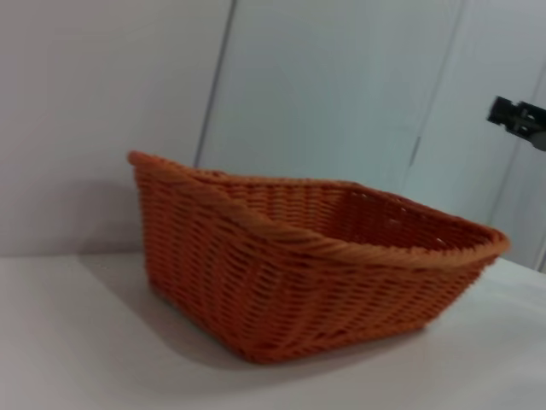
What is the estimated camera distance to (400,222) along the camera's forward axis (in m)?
0.571

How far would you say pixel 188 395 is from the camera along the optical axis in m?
0.317

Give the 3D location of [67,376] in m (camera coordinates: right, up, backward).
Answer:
(-0.116, -0.099, -0.306)

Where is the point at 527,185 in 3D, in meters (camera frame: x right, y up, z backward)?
(0.534, 0.044, -1.077)

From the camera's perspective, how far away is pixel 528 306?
0.705m

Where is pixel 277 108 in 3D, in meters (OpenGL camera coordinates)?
(0.012, 0.110, -0.577)

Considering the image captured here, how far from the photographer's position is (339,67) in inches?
24.23

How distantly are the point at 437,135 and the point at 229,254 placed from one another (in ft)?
1.806

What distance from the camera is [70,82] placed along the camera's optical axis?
0.432 meters

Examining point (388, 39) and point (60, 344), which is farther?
point (388, 39)

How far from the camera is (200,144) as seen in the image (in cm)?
53.2

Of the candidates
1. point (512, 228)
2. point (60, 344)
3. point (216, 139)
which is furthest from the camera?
point (512, 228)

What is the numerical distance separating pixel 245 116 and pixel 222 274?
24.0 centimetres

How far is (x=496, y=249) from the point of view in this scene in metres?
0.468

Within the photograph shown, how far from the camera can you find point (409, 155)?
76.8 centimetres

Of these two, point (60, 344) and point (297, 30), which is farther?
point (297, 30)

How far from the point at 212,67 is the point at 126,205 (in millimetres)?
158

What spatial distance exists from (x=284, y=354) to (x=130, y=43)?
0.290 m

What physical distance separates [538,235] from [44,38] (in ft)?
3.707

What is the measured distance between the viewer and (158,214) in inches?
16.14

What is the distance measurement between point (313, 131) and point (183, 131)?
0.178m

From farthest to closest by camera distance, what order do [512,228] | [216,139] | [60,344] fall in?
1. [512,228]
2. [216,139]
3. [60,344]

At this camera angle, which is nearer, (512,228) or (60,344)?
(60,344)
